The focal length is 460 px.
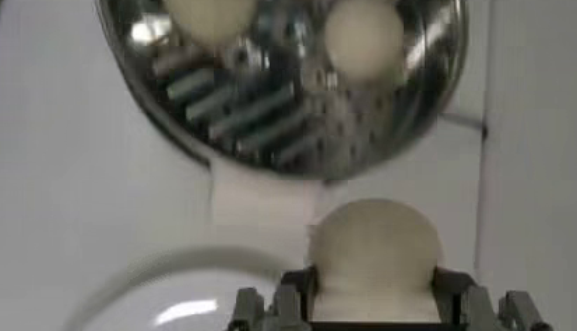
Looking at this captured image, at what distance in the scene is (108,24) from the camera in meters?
0.335

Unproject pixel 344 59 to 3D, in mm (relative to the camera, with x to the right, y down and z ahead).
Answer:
(51, -95, 409)

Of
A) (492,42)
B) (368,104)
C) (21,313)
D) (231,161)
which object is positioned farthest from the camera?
(492,42)

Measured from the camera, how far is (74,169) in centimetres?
51.8

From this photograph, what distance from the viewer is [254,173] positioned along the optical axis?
335mm

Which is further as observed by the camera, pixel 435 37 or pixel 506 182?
pixel 506 182

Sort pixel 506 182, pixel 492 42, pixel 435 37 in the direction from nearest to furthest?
1. pixel 435 37
2. pixel 506 182
3. pixel 492 42

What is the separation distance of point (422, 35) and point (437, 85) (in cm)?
5.6

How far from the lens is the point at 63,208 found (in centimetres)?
51.1

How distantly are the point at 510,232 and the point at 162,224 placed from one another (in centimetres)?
40.7

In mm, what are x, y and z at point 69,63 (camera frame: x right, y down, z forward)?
(-234, -110, 533)

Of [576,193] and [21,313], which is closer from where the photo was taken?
[576,193]

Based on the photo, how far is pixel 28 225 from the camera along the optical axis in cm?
50.4

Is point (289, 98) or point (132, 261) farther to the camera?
point (132, 261)

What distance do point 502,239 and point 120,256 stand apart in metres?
0.444

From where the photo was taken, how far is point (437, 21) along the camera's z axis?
38.2 cm

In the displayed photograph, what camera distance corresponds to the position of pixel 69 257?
50.5cm

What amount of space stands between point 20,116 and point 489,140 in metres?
0.559

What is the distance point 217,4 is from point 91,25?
0.745 feet

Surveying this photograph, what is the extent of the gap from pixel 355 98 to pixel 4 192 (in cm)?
36.7

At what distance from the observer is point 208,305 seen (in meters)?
0.508

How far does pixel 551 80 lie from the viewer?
0.499 metres

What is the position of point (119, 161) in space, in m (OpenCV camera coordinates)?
(-0.180, -0.004, 0.527)
